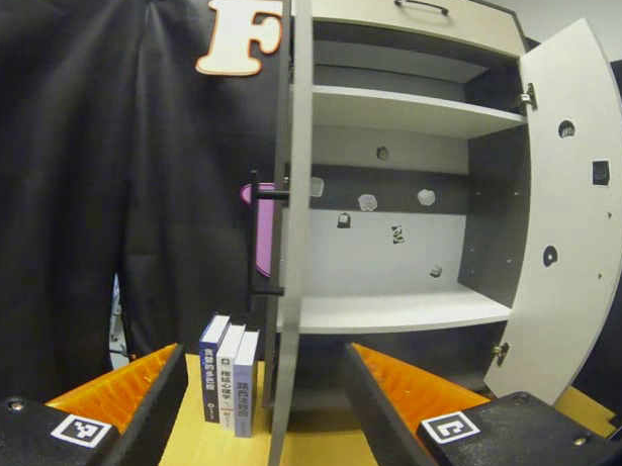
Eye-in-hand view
Q1. Which is further into the scene, the cabinet at (x=406, y=174) or the point at (x=76, y=359)?
A1. The cabinet at (x=406, y=174)

Q2. what is distance of the point at (x=3, y=249) to the camera
Round it.
A2. 34 cm

Q3. If I'm looking through this camera, how far away is the point at (x=491, y=388)? Round it.
A3. 56 cm

Q4. Of the point at (x=520, y=125) and the point at (x=121, y=194), which lies nearer to the camera?
A4. The point at (x=520, y=125)

Q5. I want to know how far the point at (x=515, y=293) is from the cabinet at (x=406, y=174). Round it.
A5. 42 cm

Q6. At what distance from the camera does the point at (x=515, y=293) appear? Round it.
A6. 57 cm

